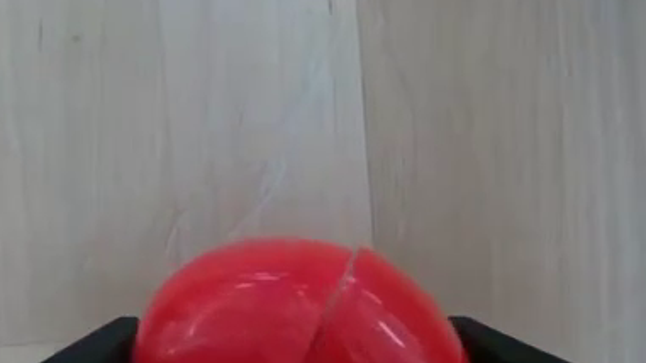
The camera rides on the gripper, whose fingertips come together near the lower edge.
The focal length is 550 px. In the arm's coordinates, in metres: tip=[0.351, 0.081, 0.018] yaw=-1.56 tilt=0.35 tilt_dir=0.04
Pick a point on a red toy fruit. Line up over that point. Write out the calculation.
Red toy fruit: pixel (299, 350)
Where the gripper would land: (299, 347)
Gap right in the image ≈ -0.003 m
Gap up in the image ≈ 0.005 m
Image right, in the arm's axes = (cos(yaw), sin(yaw)) = (cos(-1.56), sin(-1.56)) = (0.011, -1.000)
Image up, in the arm's axes = (-sin(yaw), cos(yaw)) = (1.000, 0.011)
Move = gap right · image right + gap up · image up = -0.003 · (0.011, -1.000) + 0.005 · (1.000, 0.011) = (0.005, 0.003) m
New position = tip + move = (0.351, 0.081) + (0.005, 0.003) = (0.356, 0.084) m
Distance to move = √(0.005² + 0.003²) = 0.006 m
Lined up before the move (within 0.02 m)? 0.006 < 0.02, so yes
